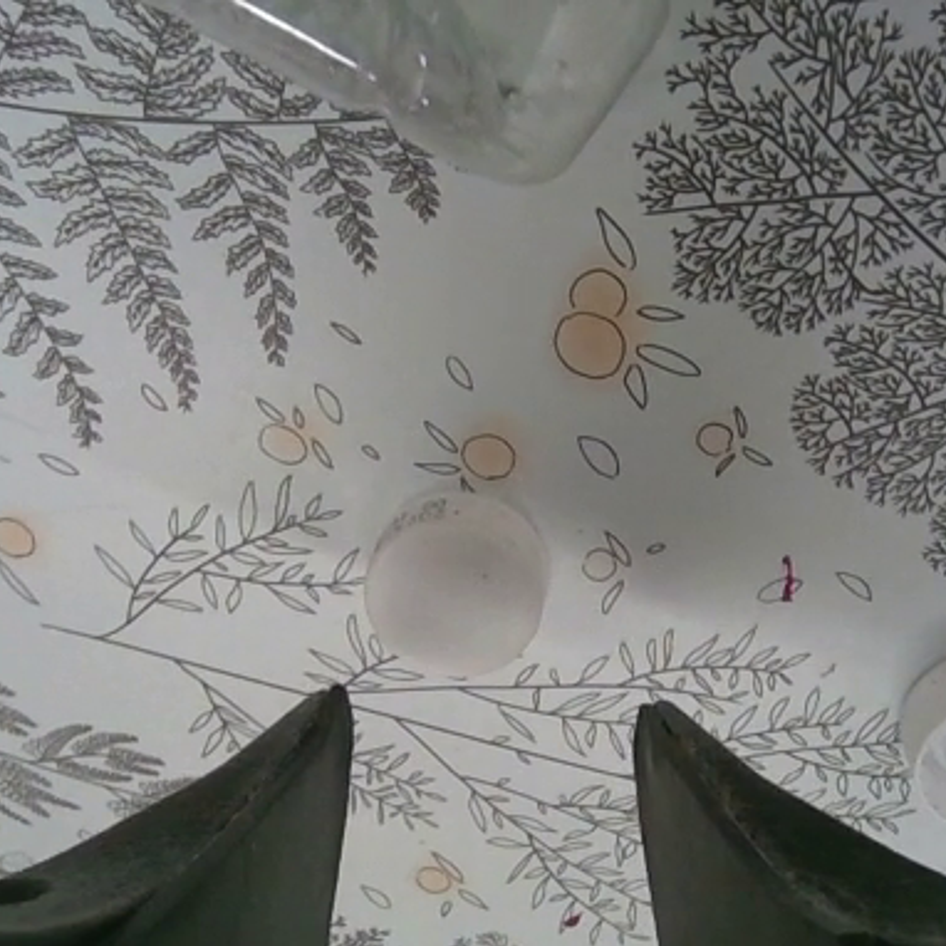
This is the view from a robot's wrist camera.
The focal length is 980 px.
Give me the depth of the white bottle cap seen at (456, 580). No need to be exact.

6in

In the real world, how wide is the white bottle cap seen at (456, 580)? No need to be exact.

1in

